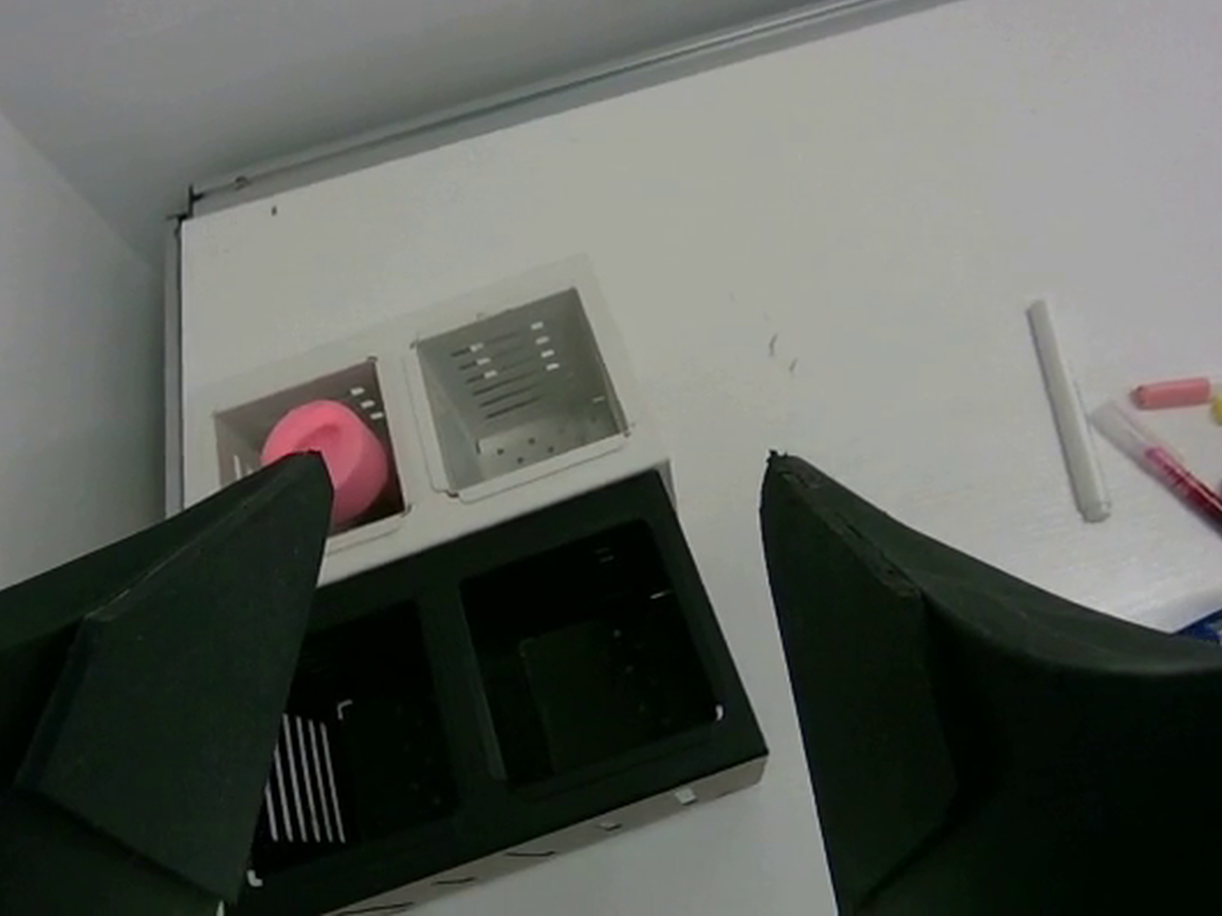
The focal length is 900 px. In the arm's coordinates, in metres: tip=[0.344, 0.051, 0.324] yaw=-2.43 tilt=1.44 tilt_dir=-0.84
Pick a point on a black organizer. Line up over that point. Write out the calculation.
Black organizer: at (716, 742)
Going straight down, the gripper lands at: (687, 767)
Offset right in the picture ~ 0.019 m
Offset up in the picture ~ -0.011 m, ignoring height (the point only appears above the landing spot because of the viewpoint)
Picture right, in the arm's axes = (cos(yaw), sin(yaw)) = (cos(-2.43), sin(-2.43)) = (-0.757, -0.653)
Picture up, in the arm's axes = (-sin(yaw), cos(yaw)) = (0.653, -0.757)
Move = offset right * picture right + offset up * picture up = 0.019 * (-0.757, -0.653) + (-0.011) * (0.653, -0.757) = (-0.022, -0.004) m
New position = tip + move = (0.344, 0.051) + (-0.022, -0.004) = (0.322, 0.047) m
Length of the move = sqrt((-0.022)**2 + (-0.004)**2) = 0.022 m
Lined up before the move (within 0.02 m)? 0.022 >= 0.02, so no
